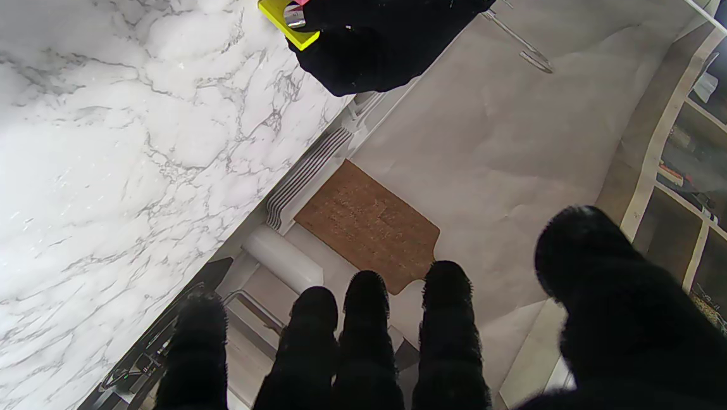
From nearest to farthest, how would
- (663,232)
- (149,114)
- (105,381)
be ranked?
(149,114), (105,381), (663,232)

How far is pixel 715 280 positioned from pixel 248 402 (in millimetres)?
959

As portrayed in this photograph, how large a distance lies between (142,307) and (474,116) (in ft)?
2.31

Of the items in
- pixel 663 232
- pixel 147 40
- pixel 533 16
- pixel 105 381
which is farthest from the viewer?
pixel 533 16

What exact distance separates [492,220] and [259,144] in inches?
19.17

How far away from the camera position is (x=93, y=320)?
34.7 centimetres

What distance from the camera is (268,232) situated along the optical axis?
643 millimetres

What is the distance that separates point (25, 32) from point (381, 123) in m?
0.64

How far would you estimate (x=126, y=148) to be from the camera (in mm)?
231

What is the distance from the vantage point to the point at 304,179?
26.58 inches

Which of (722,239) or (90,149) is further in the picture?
(722,239)

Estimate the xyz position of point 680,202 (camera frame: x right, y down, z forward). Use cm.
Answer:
(71.2, -0.6, 77.0)

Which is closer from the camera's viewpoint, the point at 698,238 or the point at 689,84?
the point at 698,238

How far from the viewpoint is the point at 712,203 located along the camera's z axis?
78.5cm

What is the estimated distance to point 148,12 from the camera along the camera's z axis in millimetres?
179

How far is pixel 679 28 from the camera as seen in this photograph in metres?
0.91

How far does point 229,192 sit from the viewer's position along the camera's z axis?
0.45 meters

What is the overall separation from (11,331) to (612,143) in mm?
1023

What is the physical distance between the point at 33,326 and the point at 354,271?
451 mm

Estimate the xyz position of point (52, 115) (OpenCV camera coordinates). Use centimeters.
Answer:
(-15.5, -4.5, 16.9)

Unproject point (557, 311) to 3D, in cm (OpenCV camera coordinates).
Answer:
(36.8, 20.2, 65.6)

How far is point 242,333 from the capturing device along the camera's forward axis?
59.8 centimetres

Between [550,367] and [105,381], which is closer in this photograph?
[105,381]
